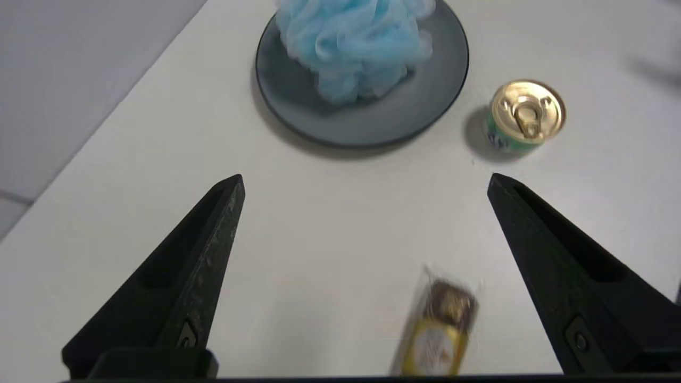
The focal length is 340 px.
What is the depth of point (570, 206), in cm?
31.7
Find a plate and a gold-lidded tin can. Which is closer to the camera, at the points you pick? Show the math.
Plate: at (374, 123), depth: about 35.5 cm
Gold-lidded tin can: at (525, 116), depth: about 31.4 cm
Compare the depths: 31.4 < 35.5
Closer to the camera: gold-lidded tin can
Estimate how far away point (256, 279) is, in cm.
32.2
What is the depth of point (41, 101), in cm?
32.8
